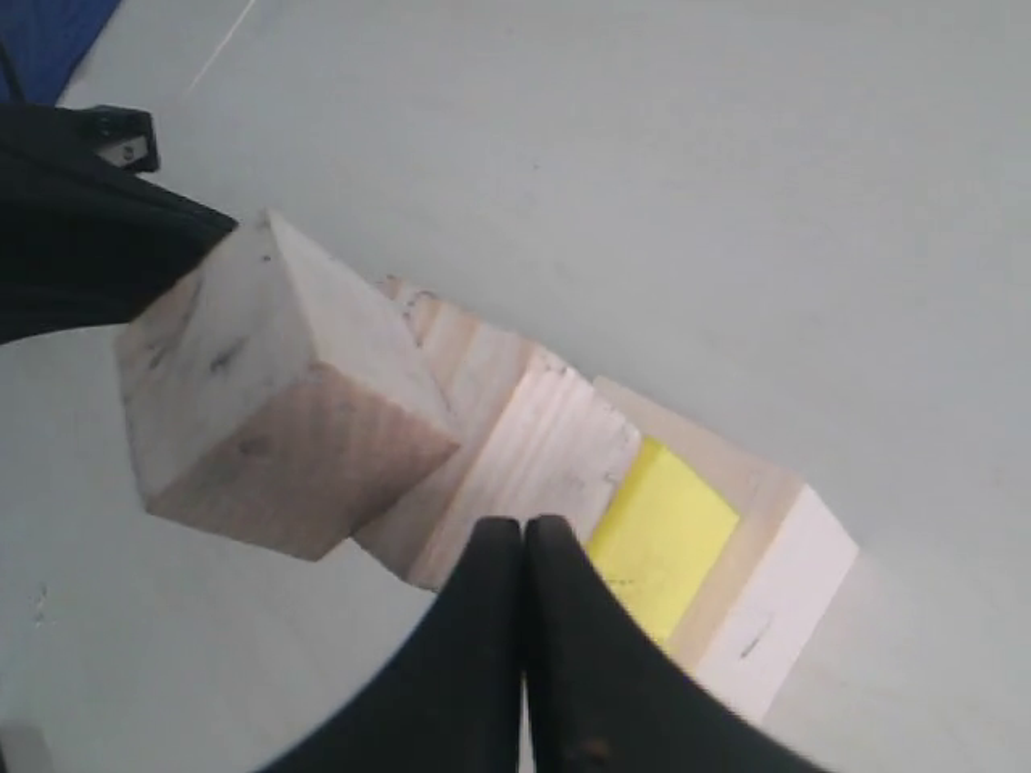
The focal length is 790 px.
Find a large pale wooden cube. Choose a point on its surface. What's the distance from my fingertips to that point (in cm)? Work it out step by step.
Where the fingertips would meet: at (522, 579), depth ≈ 12.0 cm
Large pale wooden cube: at (287, 411), depth ≈ 12.4 cm
Ahead = object depth - fingertip depth = 12.4 - 12.0 = 0.4 cm
Right of the fingertips ≈ -3.6 cm
Down from the fingertips ≈ -2.5 cm
Total distance = √(ahead² + right² + down²) = √(0.4² + (-3.6)² + (-2.5)²) = 4.4 cm
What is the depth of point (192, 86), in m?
0.736
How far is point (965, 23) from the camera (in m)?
0.343
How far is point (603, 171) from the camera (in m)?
0.420
